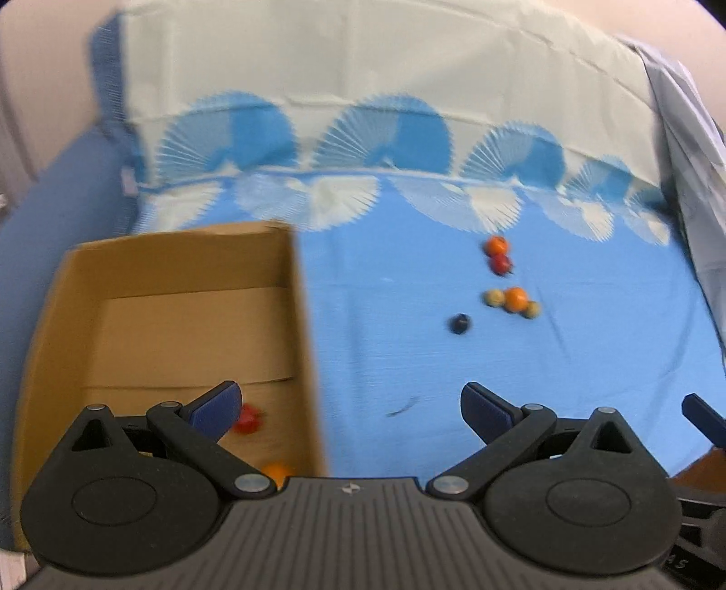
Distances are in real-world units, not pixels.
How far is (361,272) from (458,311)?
0.474 feet

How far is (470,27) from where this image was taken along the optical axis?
0.420 metres

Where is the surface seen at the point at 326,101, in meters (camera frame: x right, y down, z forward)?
(-0.045, -0.340, 0.496)

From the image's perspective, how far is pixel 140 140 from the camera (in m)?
0.463

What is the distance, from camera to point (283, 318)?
388 millimetres

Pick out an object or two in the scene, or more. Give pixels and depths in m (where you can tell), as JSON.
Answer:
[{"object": "orange fruit", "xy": [276, 472]}, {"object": "small dark stem", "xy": [402, 406], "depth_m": 0.366}, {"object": "red fruit", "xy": [248, 420], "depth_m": 0.294}, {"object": "cardboard box", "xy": [300, 327], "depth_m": 0.292}]

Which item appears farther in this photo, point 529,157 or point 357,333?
point 529,157

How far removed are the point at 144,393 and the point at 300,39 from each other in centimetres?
55.3

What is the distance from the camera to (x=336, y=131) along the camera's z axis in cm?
53.4

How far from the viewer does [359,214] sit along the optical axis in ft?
1.782

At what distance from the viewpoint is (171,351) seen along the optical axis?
1.135 ft

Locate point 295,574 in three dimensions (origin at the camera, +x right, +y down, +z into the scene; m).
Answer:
(-0.009, 0.040, 0.037)

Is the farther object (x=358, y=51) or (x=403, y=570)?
(x=358, y=51)

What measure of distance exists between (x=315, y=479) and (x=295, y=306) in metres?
0.270

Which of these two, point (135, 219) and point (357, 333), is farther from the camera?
point (135, 219)

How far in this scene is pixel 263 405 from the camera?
0.325 metres

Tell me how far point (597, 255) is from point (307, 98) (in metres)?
0.624

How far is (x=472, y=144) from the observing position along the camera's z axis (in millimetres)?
579
